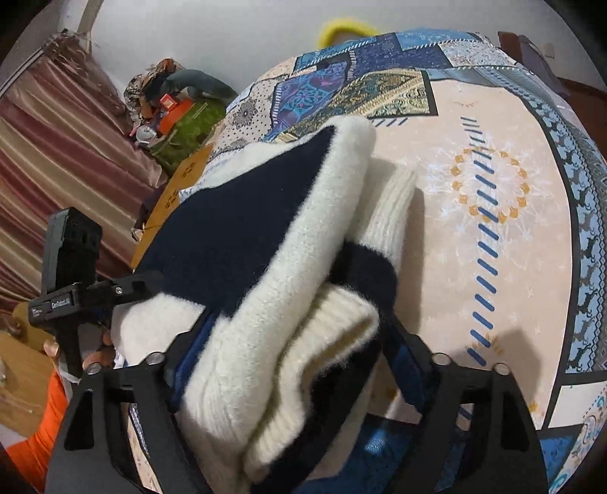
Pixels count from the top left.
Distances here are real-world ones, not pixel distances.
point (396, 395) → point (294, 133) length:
11.2 inches
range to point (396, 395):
3.8 inches
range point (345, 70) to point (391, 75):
10.5 inches
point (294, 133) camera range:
10.5 inches
